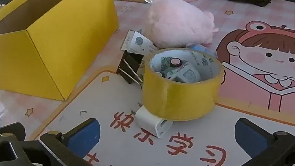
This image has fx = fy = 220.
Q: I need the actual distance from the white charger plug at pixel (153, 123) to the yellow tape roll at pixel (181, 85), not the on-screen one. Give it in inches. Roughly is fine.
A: Roughly 2 in.
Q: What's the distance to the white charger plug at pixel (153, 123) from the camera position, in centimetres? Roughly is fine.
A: 21 cm or so.
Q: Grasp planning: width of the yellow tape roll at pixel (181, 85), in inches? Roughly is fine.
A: I'd put it at 3 in.
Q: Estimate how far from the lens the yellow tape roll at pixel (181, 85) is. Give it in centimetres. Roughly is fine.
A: Around 19 cm.
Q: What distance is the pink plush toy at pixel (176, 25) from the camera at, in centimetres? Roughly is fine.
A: Depth: 29 cm.
